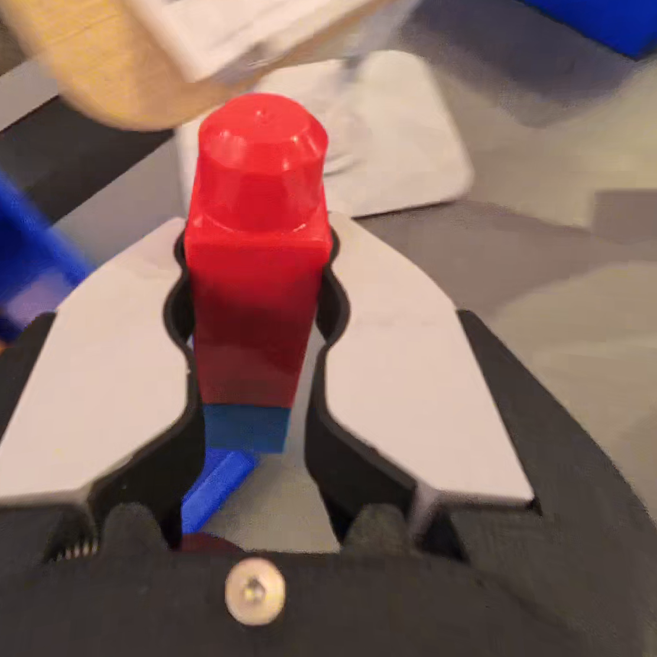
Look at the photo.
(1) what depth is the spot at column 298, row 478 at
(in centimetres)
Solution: Around 31.2 centimetres
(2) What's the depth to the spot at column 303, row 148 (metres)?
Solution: Around 0.088 metres
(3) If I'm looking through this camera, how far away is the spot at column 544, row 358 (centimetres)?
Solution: Around 34.8 centimetres
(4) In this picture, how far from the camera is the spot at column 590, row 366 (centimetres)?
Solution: Around 34.9 centimetres
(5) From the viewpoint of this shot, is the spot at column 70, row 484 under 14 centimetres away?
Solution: Yes
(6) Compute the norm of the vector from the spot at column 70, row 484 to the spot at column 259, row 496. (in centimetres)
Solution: Around 25.9 centimetres
